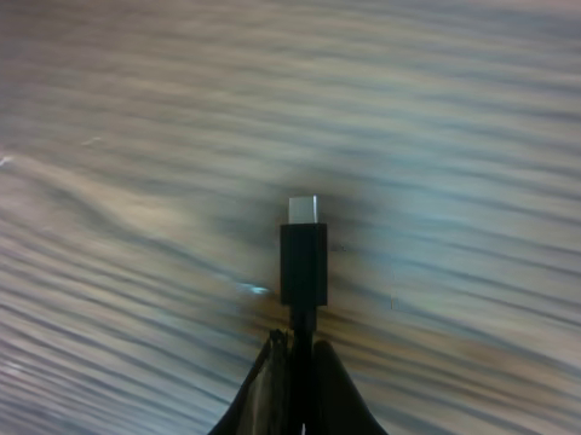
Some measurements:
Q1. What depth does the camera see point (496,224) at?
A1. I'd say 11.5 centimetres.

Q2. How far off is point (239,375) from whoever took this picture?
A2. It's about 11.9 centimetres away.

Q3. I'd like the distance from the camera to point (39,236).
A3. Somewhere near 12.8 centimetres.

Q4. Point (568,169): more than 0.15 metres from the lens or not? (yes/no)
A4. No.

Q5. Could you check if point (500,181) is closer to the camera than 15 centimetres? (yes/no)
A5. Yes.

